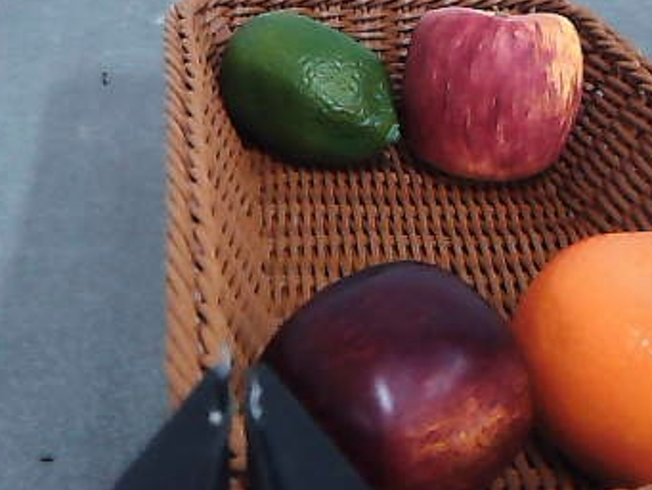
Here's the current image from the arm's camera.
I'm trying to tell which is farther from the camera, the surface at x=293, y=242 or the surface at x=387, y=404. The surface at x=293, y=242.
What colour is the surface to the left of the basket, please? Bluish grey
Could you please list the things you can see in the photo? There is a wicker basket holding a green fruit, two apple-like fruits and an orange, with dark gripper tips at the bottom edge.
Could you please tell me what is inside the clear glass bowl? The container is actually a woven wicker basket rather than a glass bowl, and it holds fruit.
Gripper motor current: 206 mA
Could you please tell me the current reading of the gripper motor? 206 mA
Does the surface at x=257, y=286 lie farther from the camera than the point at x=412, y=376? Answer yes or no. Yes.
